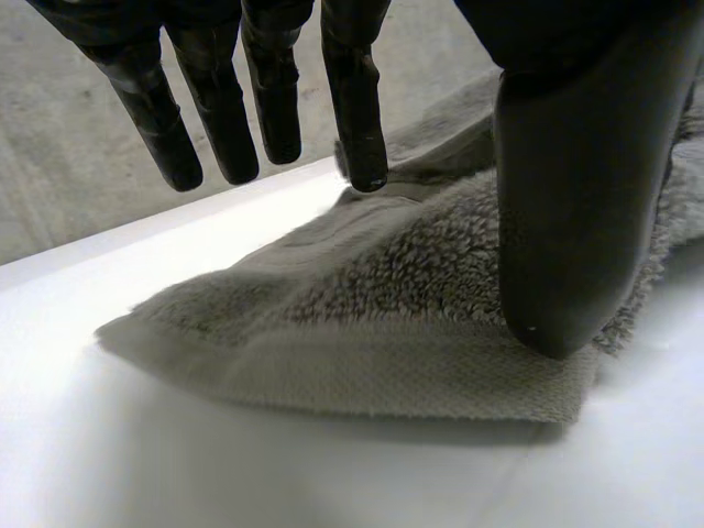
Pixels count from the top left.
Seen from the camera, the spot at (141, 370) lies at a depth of 25.8 cm.
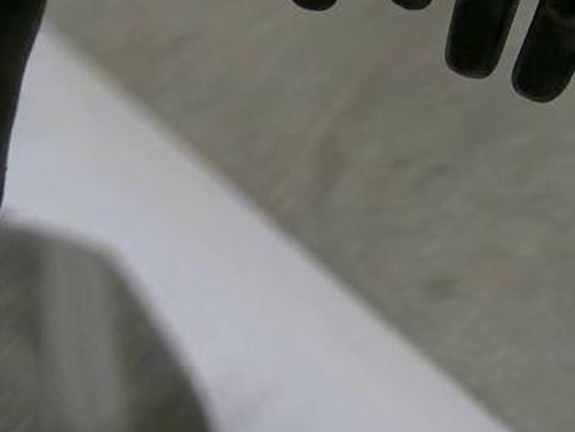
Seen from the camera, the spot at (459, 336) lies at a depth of 66.3 cm.
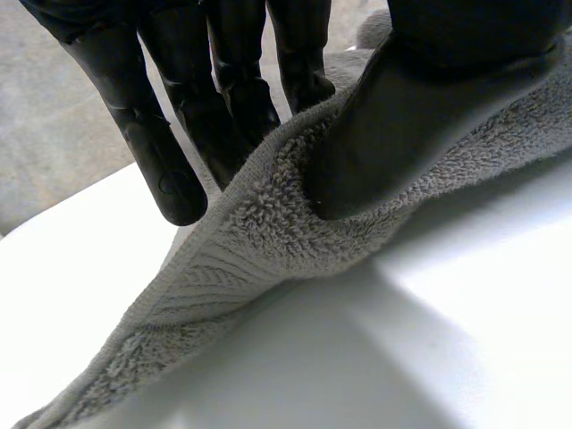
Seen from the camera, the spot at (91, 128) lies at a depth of 57.4 cm.
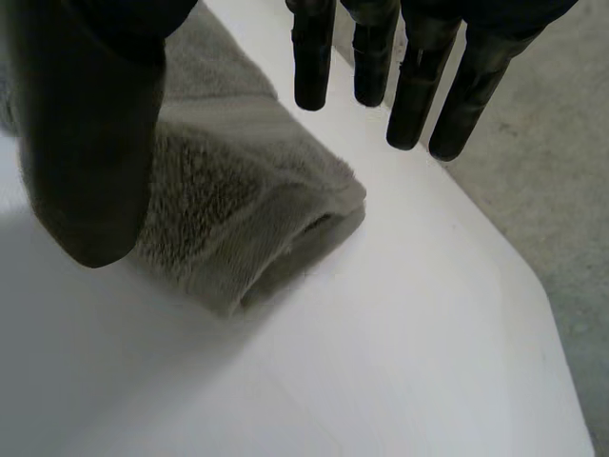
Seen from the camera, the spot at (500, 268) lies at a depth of 49.6 cm.
